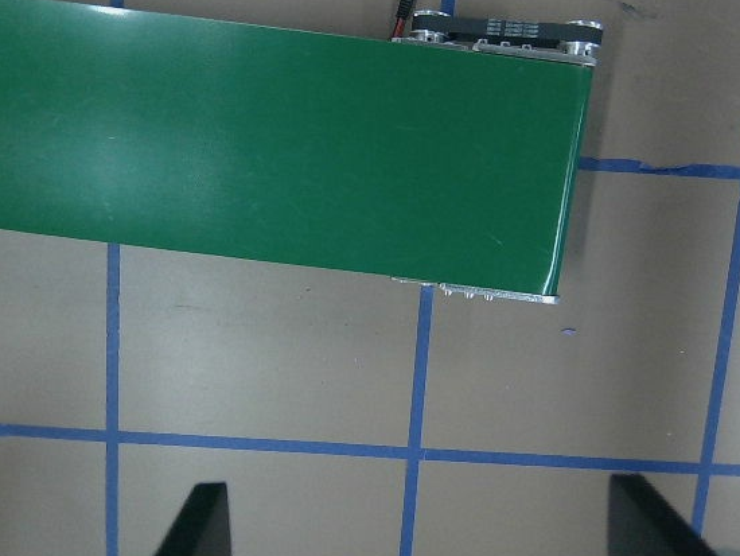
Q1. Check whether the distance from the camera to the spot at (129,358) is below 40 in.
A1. yes

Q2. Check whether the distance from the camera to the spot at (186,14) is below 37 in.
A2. yes

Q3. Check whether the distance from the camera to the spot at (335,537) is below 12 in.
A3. no

